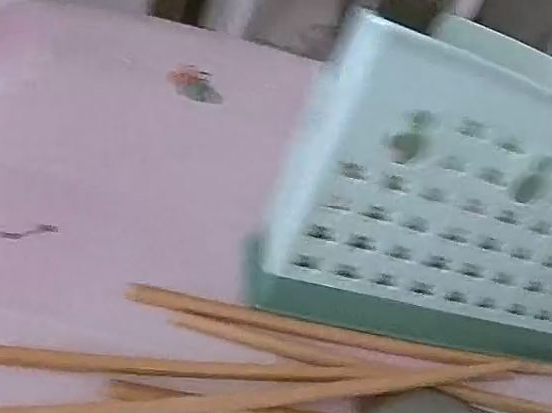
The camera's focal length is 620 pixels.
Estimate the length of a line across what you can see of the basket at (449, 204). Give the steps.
Actual span ~ 15.3 cm
Edge pixels: (426, 341), (543, 54)
Span in pixels = sqrt((543 - 426)**2 + (341 - 54)**2) = 310 px
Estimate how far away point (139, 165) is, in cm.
32.2
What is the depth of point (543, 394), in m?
0.313
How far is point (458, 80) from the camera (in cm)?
21.0
